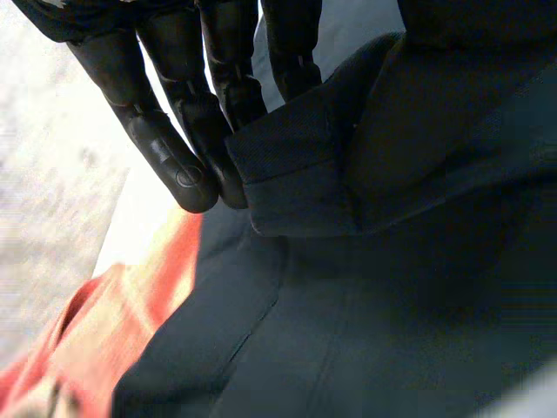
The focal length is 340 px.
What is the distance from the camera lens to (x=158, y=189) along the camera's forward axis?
456 mm

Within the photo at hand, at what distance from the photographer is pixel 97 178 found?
578 millimetres

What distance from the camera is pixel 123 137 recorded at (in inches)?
24.69

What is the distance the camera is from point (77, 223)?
539 millimetres

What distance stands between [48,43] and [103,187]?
262mm

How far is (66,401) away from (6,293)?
27.7 cm

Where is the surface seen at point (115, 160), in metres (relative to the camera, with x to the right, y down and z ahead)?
(-0.293, -0.092, 0.607)

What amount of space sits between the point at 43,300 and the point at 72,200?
0.156 metres

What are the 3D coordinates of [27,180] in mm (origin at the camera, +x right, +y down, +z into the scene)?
(-376, -47, 505)

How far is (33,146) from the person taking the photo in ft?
1.711

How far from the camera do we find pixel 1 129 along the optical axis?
49.7 cm

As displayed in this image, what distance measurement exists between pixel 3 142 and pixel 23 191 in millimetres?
76

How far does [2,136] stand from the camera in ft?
1.627

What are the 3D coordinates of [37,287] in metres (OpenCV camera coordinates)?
(-0.344, 0.108, 0.482)

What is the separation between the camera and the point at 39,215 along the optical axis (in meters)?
0.505

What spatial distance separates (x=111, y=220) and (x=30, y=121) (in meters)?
0.194

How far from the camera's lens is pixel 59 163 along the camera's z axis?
1.775 feet
